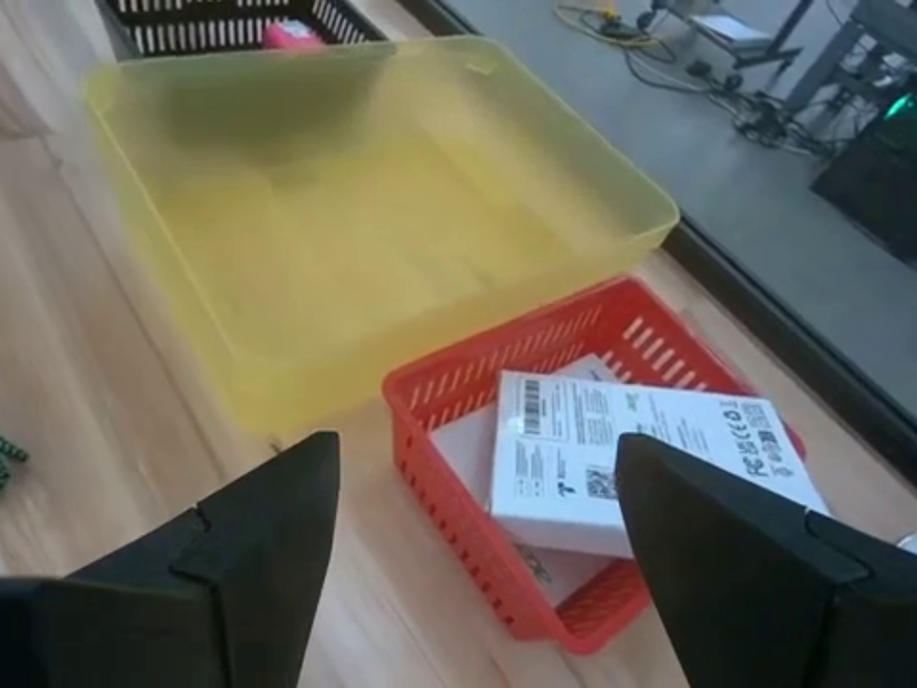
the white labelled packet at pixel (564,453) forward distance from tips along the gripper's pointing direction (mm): 107
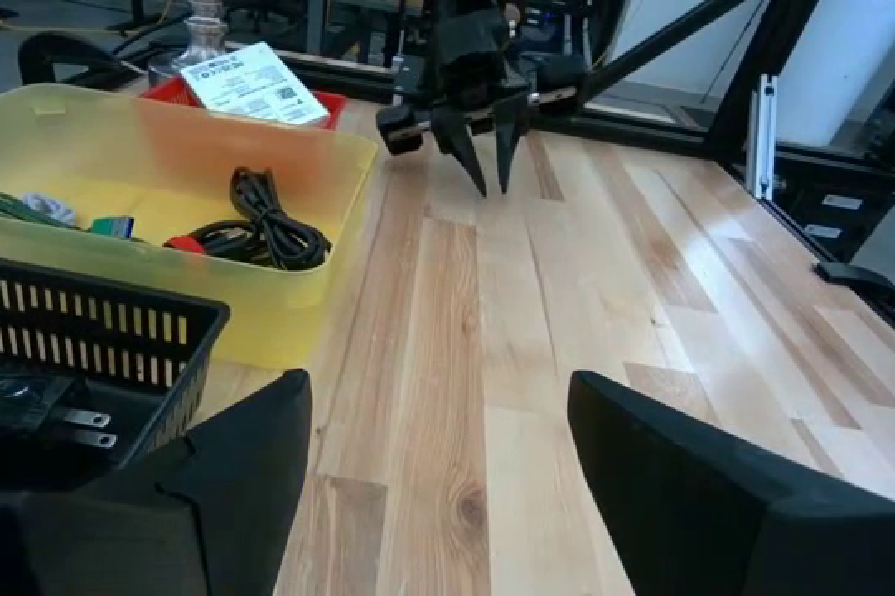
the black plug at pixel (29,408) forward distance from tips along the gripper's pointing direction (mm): 78
